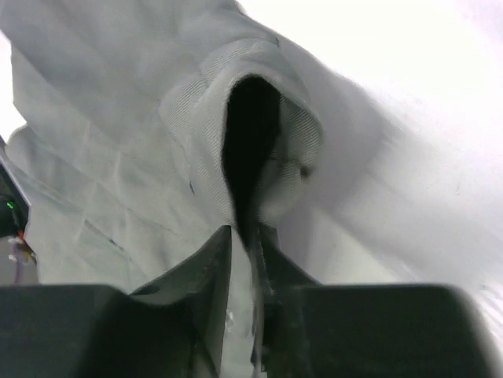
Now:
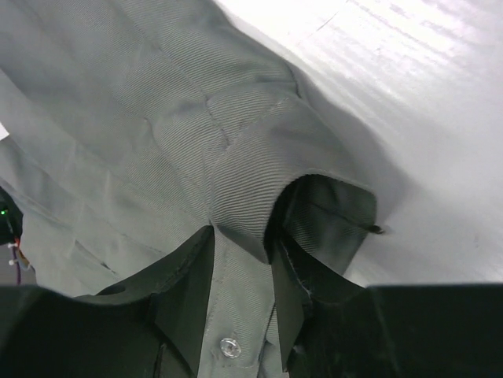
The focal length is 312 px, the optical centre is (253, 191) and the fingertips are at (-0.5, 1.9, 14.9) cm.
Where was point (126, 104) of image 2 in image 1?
[141, 87]
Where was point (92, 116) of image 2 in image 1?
[108, 97]
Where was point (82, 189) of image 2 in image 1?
[95, 169]
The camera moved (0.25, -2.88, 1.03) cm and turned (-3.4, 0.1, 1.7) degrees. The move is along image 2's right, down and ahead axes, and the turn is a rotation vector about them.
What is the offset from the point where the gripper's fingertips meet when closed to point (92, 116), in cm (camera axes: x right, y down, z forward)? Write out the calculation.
Same point in image 1: (108, 97)
Lens distortion: small
With the camera's turn undone = (108, 97) rotated by (3.4, -0.1, -1.7) degrees = (101, 81)
Parallax in y = 81 - 116 = -35 px
Pixels from centre = 81 - 191 = -110 px
Depth = (focal length * move down - pixels from centre * move ahead) / parallax = (312 * (-2.88) - (-110) * 1.03) / (-35) = (-898.56 - (-113.3)) / (-35) = -785.26 / (-35) = 22.4 cm
Right of the camera = (x - centre x) * depth / focal length = (92 - 253) * 22.4 / 312 = -11.6 cm
Down from the camera = (y - centre y) * depth / focal length = (116 - 191) * 22.4 / 312 = -5.4 cm
Offset = (right, down, depth) - fingertips = (-11.6, -5.4, 22.4) - (-0.5, 1.9, 14.9) = (-11.1, -7.3, 7.5) cm
Is that point where the fingertips would close? no
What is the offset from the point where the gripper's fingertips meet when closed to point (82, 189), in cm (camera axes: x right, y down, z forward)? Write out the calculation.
Same point in image 1: (95, 169)
Lens distortion: small
With the camera's turn undone = (95, 169) rotated by (3.4, -0.1, -1.7) degrees = (93, 155)
Parallax in y = 155 - 189 = -34 px
Pixels from centre = 155 - 191 = -36 px
Depth = (focal length * move down - pixels from centre * move ahead) / parallax = (312 * (-2.88) - (-36) * 1.03) / (-34) = (-898.56 - (-37.08)) / (-34) = -861.48 / (-34) = 25.3 cm
Right of the camera = (x - centre x) * depth / focal length = (82 - 253) * 25.3 / 312 = -13.9 cm
Down from the camera = (y - centre y) * depth / focal length = (189 - 191) * 25.3 / 312 = -0.2 cm
Offset = (right, down, depth) - fingertips = (-13.9, -0.2, 25.3) - (-0.5, 1.9, 14.9) = (-13.4, -2.1, 10.4) cm
Is that point where the fingertips would close? no
